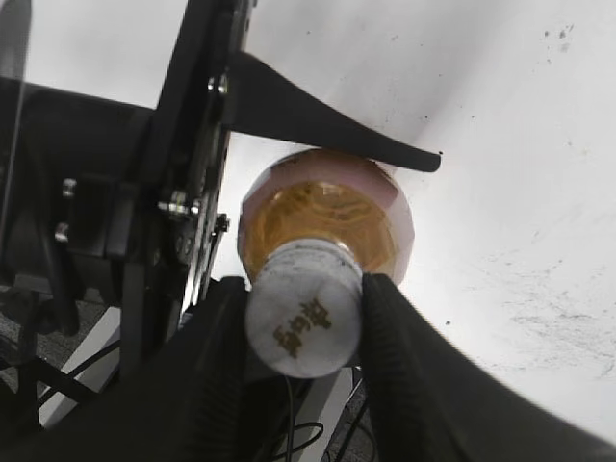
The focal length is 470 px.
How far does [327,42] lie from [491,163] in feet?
0.436

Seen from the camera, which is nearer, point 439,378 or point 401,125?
point 439,378

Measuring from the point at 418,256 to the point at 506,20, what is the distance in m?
0.160

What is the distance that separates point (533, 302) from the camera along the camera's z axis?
0.324m

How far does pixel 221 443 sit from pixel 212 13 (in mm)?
127

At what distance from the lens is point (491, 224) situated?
318 millimetres

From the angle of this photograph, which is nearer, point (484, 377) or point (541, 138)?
point (484, 377)

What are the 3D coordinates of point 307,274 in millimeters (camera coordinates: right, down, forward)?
(-1, 14, 110)

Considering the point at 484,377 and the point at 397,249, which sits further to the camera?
the point at 397,249

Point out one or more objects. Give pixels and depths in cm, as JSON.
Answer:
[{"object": "grey-white cap", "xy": [302, 309], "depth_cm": 11.0}]

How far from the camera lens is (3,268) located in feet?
0.480

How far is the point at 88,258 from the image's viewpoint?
13.6 cm

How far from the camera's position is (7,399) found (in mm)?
414

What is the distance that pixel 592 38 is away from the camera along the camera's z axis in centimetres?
28.8

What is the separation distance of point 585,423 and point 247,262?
0.309 m

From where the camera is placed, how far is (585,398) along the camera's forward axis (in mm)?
332

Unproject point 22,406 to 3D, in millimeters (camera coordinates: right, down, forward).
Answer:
(-257, 173, 425)

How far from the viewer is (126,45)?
330mm
